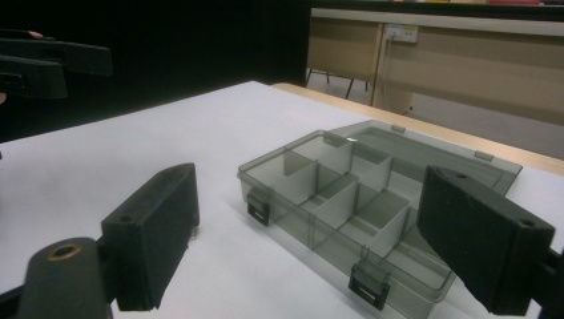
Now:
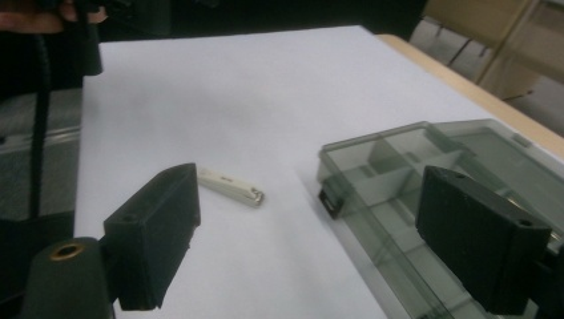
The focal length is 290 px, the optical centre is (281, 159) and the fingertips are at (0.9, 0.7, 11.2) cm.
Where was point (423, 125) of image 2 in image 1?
[319, 133]
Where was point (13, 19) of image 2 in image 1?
out of view
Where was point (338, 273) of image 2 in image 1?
[282, 266]
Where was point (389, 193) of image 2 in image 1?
[307, 191]
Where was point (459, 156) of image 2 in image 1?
[352, 147]
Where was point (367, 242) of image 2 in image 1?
[299, 233]
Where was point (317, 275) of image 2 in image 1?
[264, 275]
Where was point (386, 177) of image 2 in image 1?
[297, 175]
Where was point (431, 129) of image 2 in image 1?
[328, 135]
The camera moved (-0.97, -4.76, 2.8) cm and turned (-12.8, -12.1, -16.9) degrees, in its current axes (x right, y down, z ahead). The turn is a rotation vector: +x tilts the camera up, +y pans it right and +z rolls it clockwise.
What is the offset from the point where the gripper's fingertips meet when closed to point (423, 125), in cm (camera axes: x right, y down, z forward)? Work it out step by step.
Match in image 1: (319, 133)
Lens distortion: small
Corrected for the turn = (319, 133) rotated by (12.8, 12.1, 16.9) degrees = (403, 86)
Disparity in y = 86 - 125 = -39 px
Pixels from centre = 86 - 159 = -73 px
Depth = (focal length * move down - pixels from centre * move ahead) / disparity = (290 * (-4.76) - (-73) * 2.8) / (-39) = (-1380.4 - (-204.4)) / (-39) = -1176 / (-39) = 30.2 cm
Right of the camera = (x - centre x) * depth / focal length = (423 - 281) * 30.2 / 290 = 14.8 cm
Down from the camera = (y - centre y) * depth / focal length = (125 - 159) * 30.2 / 290 = -3.5 cm
Offset = (right, down, depth) - fingertips = (14.8, -3.5, 30.2) - (0.9, 0.7, 11.2) = (13.9, -4.2, 19.0) cm
If I closed now, would that point be between the fingertips? no
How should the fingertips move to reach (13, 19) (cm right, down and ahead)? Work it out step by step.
Match in image 1: out of view, so can't triangulate
Estimated depth ≈ 22.3 cm
Right of the camera = (x - centre x) * depth / focal length = (13 - 281) * 22.3 / 290 = -20.6 cm
Down from the camera = (y - centre y) * depth / focal length = (19 - 159) * 22.3 / 290 = -10.8 cm
Offset = (right, down, depth) - fingertips = (-20.6, -10.8, 22.3) - (0.9, 0.7, 11.2) = (-21.5, -11.5, 11.1) cm
If I closed now, would that point be between the fingertips? no
